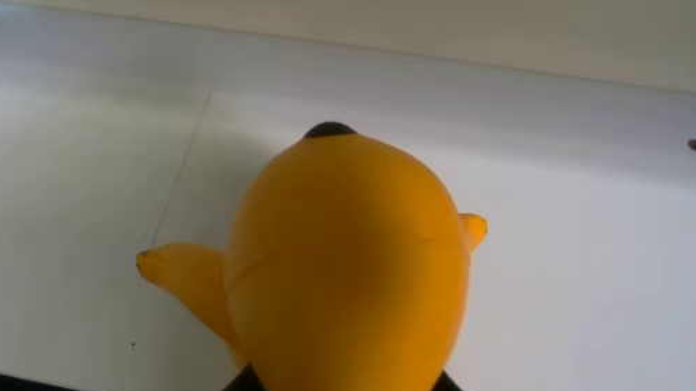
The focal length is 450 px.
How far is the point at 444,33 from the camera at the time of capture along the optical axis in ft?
0.821

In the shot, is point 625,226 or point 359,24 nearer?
point 625,226

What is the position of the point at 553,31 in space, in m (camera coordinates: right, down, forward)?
(0.107, -0.086, 0.239)

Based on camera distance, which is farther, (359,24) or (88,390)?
(359,24)

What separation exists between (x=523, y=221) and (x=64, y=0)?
0.970 feet

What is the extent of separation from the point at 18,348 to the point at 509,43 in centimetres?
27.6

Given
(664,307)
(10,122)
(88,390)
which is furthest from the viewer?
(10,122)

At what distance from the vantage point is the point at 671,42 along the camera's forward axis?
0.235 m

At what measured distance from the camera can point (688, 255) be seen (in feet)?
0.701

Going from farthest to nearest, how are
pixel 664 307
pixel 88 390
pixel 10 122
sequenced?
pixel 10 122 → pixel 664 307 → pixel 88 390

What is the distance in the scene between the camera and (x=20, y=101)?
234 mm

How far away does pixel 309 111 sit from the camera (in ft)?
0.793

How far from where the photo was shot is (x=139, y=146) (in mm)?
225

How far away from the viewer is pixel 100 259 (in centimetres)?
19.4

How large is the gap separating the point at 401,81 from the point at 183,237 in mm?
145

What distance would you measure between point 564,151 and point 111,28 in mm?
272

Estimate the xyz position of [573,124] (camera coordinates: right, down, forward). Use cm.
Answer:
(12.0, -3.8, 24.8)

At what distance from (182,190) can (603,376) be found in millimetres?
197

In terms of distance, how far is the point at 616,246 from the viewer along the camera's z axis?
0.214 meters

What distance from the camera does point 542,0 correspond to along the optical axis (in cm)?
22.4

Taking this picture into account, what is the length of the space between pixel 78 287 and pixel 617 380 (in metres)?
0.225

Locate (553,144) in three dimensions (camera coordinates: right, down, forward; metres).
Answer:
(0.106, -0.026, 0.240)
